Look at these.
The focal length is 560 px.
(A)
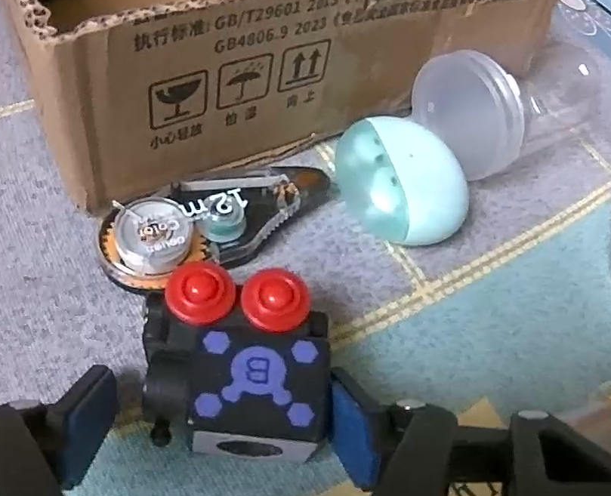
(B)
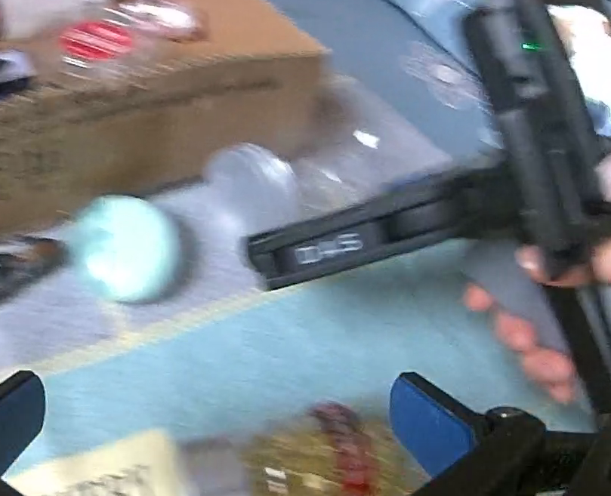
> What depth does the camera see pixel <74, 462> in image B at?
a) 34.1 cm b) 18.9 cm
b
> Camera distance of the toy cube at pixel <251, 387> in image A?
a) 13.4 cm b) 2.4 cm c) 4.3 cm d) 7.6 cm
a
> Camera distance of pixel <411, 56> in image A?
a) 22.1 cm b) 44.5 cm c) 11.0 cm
a
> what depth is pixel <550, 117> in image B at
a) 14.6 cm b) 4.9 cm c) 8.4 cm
a
